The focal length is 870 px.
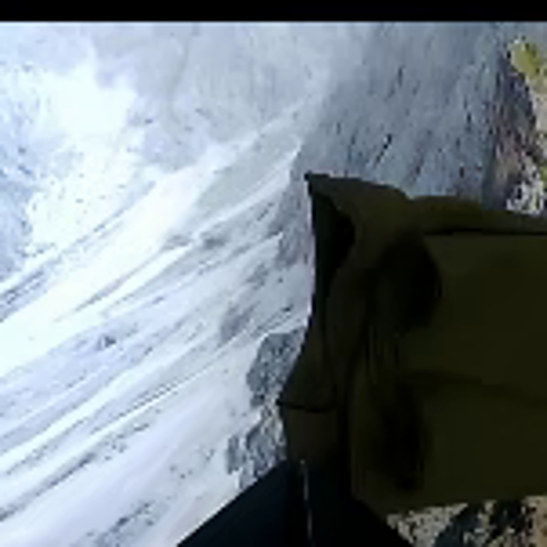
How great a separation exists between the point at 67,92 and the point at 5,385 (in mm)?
148

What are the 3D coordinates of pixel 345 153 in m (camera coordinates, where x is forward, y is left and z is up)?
(0.510, -0.042, 0.069)

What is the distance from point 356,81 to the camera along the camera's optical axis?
51.0cm

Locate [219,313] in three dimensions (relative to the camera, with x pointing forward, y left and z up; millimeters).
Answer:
(481, 30, -22)

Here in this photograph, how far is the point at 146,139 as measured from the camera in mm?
455

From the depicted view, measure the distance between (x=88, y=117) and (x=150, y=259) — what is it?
0.254 feet

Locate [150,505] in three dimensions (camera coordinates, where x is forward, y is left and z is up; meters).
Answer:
(0.472, 0.068, -0.128)

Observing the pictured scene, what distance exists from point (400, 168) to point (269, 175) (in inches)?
3.47

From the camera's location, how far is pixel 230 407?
490mm

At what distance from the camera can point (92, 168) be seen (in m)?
0.442

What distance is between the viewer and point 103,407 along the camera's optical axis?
0.455 m

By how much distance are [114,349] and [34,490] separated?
83 mm

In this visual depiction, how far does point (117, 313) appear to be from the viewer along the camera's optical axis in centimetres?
45.4

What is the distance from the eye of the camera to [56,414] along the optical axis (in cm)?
44.3

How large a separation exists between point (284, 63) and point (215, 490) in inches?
9.54

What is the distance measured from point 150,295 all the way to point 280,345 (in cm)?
8.5

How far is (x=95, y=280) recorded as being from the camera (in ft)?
1.469

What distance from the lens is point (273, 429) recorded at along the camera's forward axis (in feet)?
1.657
